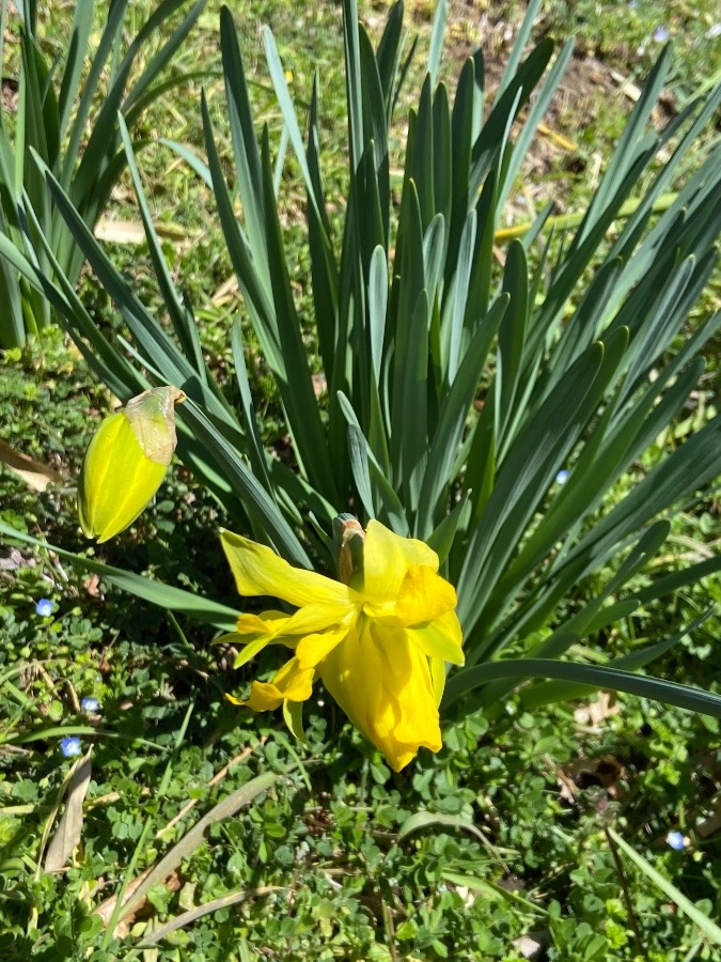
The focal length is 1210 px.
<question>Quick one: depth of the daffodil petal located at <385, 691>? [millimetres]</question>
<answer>Approximately 387 millimetres.</answer>
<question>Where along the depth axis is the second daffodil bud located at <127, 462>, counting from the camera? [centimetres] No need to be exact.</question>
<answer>Roughly 37 centimetres from the viewpoint.</answer>
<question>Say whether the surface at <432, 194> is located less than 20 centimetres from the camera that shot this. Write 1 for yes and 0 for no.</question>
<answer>0</answer>
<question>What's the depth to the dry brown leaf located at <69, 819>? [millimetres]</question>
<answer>497 millimetres.</answer>
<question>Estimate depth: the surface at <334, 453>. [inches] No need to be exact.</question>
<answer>It's roughly 21 inches from the lens.</answer>
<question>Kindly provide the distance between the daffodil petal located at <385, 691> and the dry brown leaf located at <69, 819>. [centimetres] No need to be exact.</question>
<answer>I'd say 18 centimetres.</answer>
